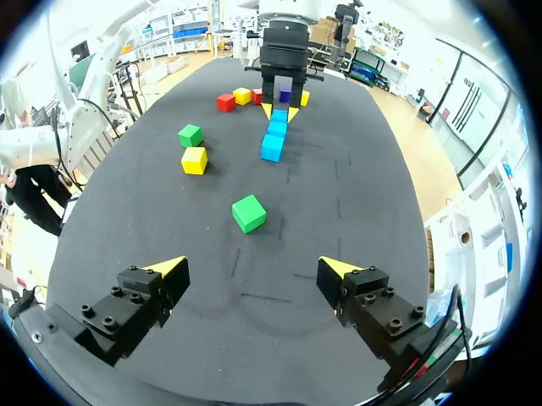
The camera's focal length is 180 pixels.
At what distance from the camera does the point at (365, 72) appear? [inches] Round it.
104 in
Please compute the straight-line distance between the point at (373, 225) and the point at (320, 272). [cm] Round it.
20 cm
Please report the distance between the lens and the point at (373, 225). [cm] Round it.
24 cm
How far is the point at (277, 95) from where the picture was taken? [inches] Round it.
16 in
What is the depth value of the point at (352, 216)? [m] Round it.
0.24 m
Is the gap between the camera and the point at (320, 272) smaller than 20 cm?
Yes
